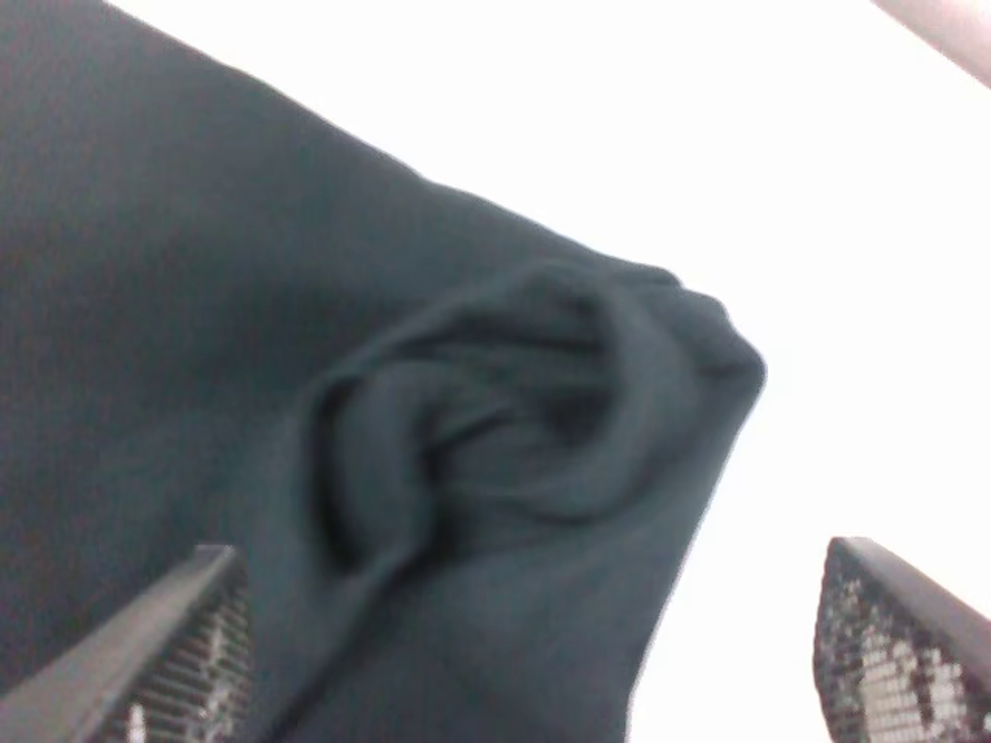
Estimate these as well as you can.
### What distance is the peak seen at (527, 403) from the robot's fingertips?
approximately 187 millimeters

